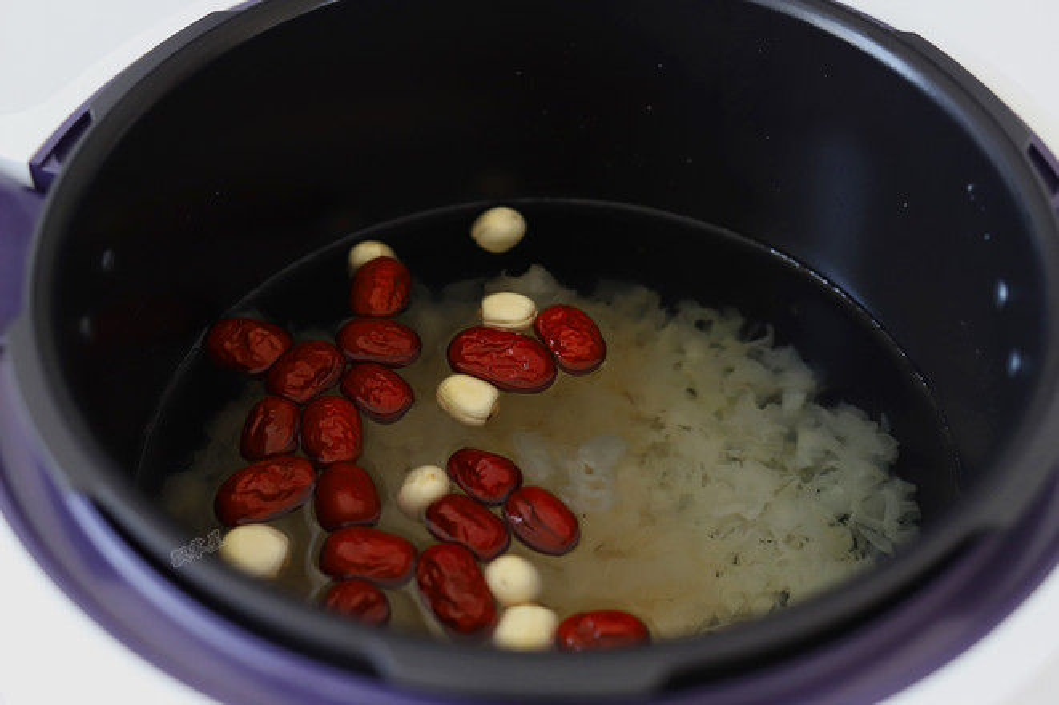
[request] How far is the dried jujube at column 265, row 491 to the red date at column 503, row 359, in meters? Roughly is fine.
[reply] roughly 0.08 meters
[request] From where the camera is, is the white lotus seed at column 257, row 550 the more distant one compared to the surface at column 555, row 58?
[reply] no
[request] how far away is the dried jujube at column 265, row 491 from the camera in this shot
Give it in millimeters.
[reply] roughly 471 millimeters
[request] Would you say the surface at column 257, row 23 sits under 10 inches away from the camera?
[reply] no
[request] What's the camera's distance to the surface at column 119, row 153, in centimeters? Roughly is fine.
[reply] roughly 45 centimeters
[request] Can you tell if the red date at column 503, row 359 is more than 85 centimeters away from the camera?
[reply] no
